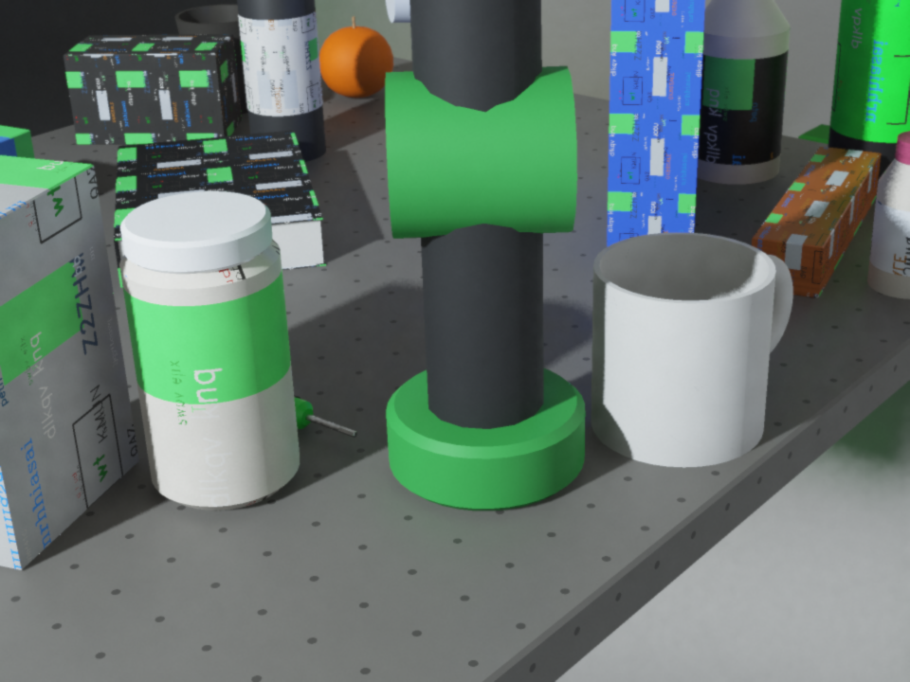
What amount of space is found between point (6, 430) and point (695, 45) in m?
0.457

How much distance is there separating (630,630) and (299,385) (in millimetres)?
1115

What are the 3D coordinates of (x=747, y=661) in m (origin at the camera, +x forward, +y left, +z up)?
(1.721, -0.362, -0.397)

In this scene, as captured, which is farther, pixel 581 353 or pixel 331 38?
pixel 331 38

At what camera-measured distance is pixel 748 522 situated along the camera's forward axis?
199.4 cm

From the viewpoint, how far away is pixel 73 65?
114.1 centimetres

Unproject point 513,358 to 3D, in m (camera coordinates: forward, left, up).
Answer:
(0.637, -0.027, -0.008)

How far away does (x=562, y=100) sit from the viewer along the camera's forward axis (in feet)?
1.928

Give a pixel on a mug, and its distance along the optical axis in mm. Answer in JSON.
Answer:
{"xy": [684, 350], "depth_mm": 653}

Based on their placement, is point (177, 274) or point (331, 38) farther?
point (331, 38)

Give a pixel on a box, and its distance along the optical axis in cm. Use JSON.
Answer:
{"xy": [153, 88], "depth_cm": 114.4}

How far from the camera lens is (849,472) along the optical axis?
6.912 feet

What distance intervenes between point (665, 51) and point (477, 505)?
32.9cm

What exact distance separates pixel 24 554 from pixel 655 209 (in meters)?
0.443

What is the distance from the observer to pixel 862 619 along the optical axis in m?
1.788

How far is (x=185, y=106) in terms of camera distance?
114.9cm

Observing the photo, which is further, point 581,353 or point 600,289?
point 581,353

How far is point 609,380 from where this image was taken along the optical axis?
0.683 m

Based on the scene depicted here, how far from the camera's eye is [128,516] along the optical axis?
2.154 ft
